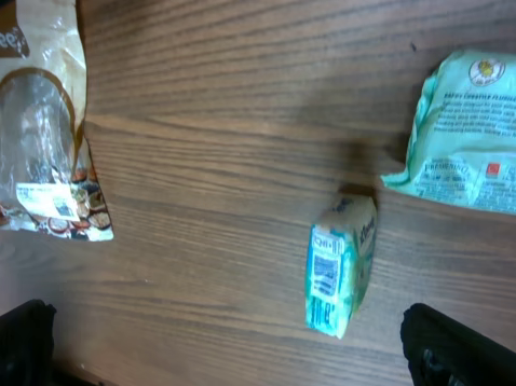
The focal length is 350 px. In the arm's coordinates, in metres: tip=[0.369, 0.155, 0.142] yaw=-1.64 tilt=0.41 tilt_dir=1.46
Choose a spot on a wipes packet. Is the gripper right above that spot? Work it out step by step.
Wipes packet: at (494, 161)
Going straight down, the gripper lands at: (331, 161)
Offset right in the image ≈ 0.078 m
Offset up in the image ≈ 0.019 m
Image right, in the arm's axes = (cos(yaw), sin(yaw)) = (cos(-1.64), sin(-1.64)) = (-0.069, -0.998)
Image up, in the arm's axes = (-sin(yaw), cos(yaw)) = (0.998, -0.069)
Move = offset right * image right + offset up * image up = 0.078 * (-0.069, -0.998) + 0.019 * (0.998, -0.069) = (0.014, -0.079) m
New position = tip + move = (0.369, 0.155) + (0.014, -0.079) = (0.383, 0.076) m
Length of the move = sqrt(0.014^2 + (-0.079)^2) = 0.080 m
Lined up (within 0.02 m)? 0.080 >= 0.02, so no
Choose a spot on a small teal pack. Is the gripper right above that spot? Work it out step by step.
Small teal pack: at (343, 230)
Going straight down, the gripper lands at: (331, 161)
Offset right in the image ≈ 0.016 m
Offset up in the image ≈ -0.021 m
Image right, in the arm's axes = (cos(yaw), sin(yaw)) = (cos(-1.64), sin(-1.64)) = (-0.069, -0.998)
Image up, in the arm's axes = (-sin(yaw), cos(yaw)) = (0.998, -0.069)
Move = offset right * image right + offset up * image up = 0.016 * (-0.069, -0.998) + (-0.021) * (0.998, -0.069) = (-0.022, -0.015) m
New position = tip + move = (0.369, 0.155) + (-0.022, -0.015) = (0.347, 0.140) m
Length of the move = sqrt((-0.022)^2 + (-0.015)^2) = 0.027 m
Lined up (within 0.02 m)? 0.027 >= 0.02, so no
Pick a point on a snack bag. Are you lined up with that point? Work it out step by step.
Snack bag: at (8, 57)
Going straight down, the gripper lands at: (331, 161)
Offset right in the image ≈ -0.254 m
Offset up in the image ≈ 0.057 m
Image right, in the arm's axes = (cos(yaw), sin(yaw)) = (cos(-1.64), sin(-1.64)) = (-0.069, -0.998)
Image up, in the arm's axes = (-sin(yaw), cos(yaw)) = (0.998, -0.069)
Move = offset right * image right + offset up * image up = -0.254 * (-0.069, -0.998) + 0.057 * (0.998, -0.069) = (0.074, 0.250) m
New position = tip + move = (0.369, 0.155) + (0.074, 0.250) = (0.443, 0.405) m
Length of the move = sqrt(0.074^2 + 0.250^2) = 0.261 m
Lined up (within 0.02 m)? 0.261 >= 0.02, so no
